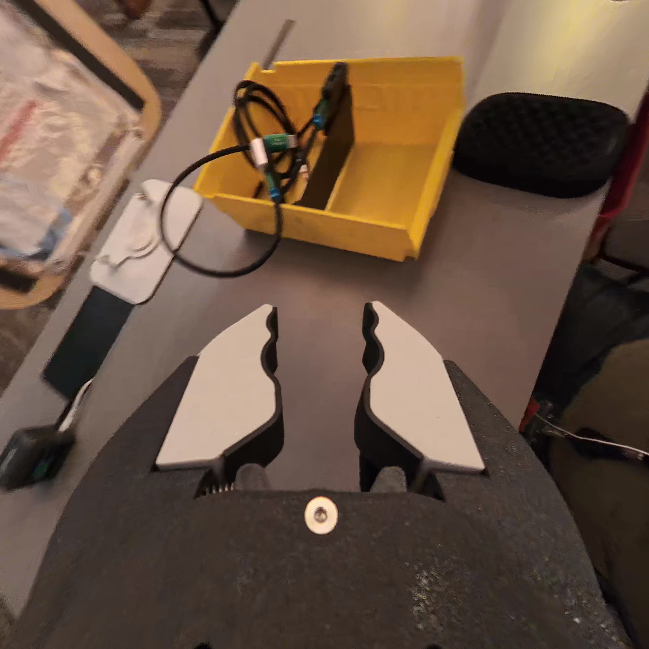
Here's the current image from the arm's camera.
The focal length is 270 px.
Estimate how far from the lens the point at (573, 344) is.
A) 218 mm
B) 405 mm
B
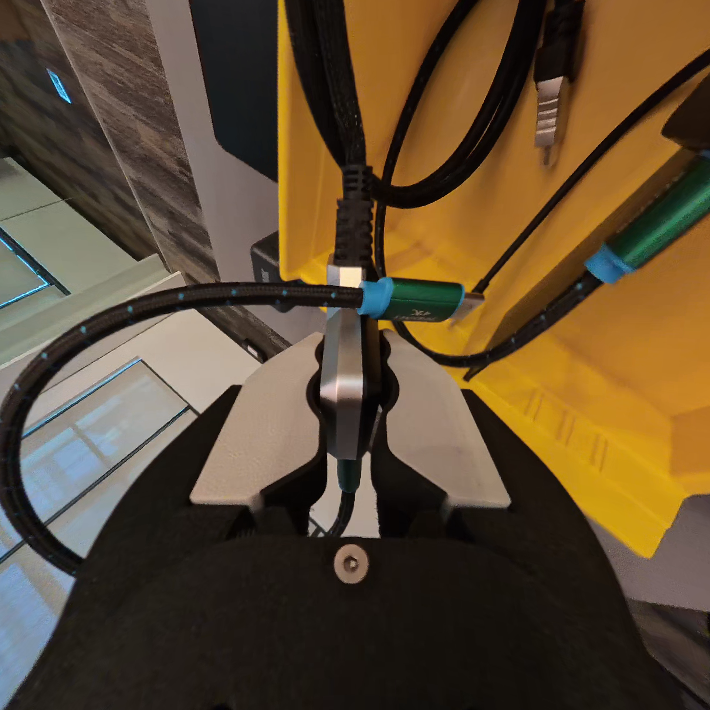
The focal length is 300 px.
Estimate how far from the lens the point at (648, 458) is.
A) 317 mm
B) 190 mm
B
